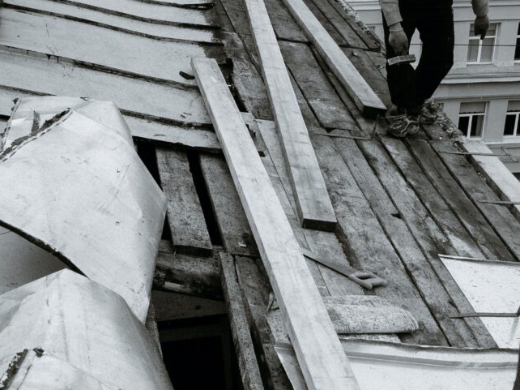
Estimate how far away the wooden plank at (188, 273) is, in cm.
400.4
